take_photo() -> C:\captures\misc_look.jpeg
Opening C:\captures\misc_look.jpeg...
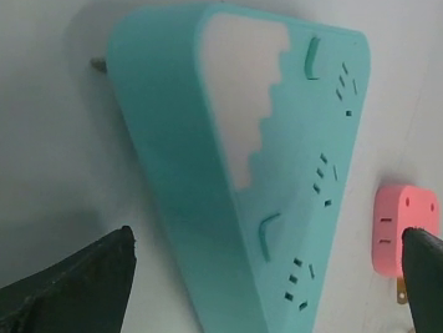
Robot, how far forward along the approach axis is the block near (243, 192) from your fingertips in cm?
approx. 0.6 cm
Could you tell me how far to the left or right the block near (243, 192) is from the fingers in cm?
0.6 cm left
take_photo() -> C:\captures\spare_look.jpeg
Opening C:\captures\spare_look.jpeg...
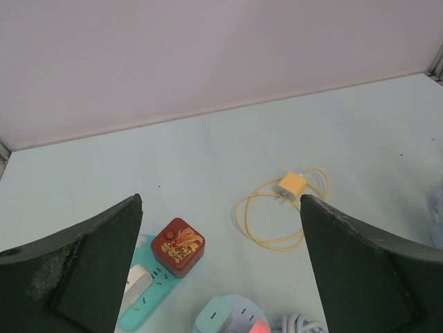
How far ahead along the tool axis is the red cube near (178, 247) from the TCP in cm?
approx. 6.4 cm
